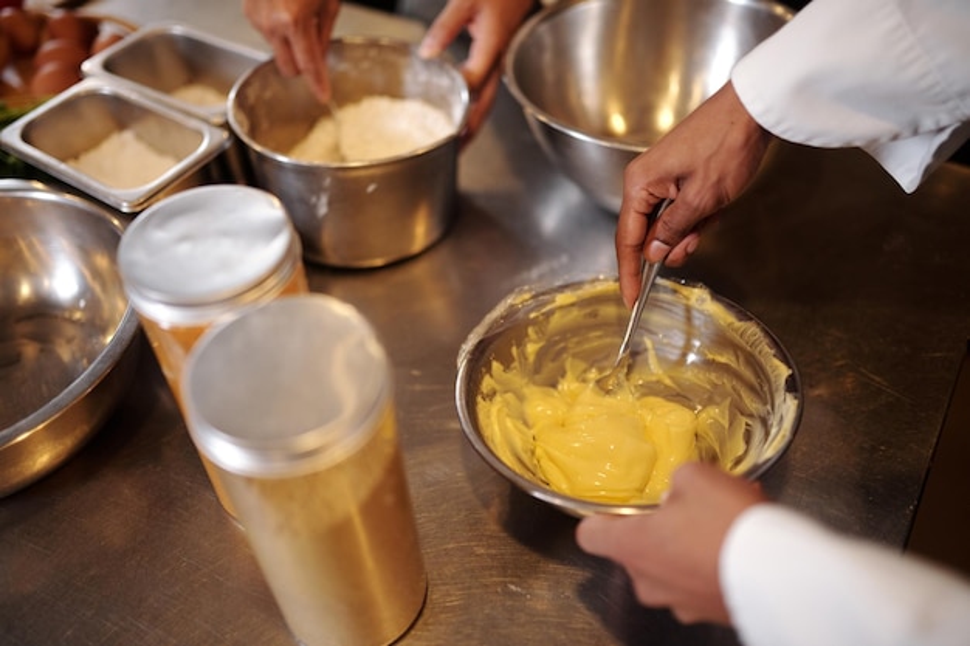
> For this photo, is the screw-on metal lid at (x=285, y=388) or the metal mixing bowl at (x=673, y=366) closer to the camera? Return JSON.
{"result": "screw-on metal lid"}
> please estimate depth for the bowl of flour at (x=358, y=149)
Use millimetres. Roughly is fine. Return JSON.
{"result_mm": 1059}
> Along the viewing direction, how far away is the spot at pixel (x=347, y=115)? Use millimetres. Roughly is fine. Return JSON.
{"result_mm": 1080}
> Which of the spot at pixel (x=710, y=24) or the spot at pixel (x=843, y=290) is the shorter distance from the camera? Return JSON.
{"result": "spot at pixel (x=843, y=290)"}
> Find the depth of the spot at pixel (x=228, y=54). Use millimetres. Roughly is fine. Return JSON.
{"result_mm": 1129}
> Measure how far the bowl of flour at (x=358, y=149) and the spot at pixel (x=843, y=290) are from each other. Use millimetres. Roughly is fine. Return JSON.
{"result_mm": 398}
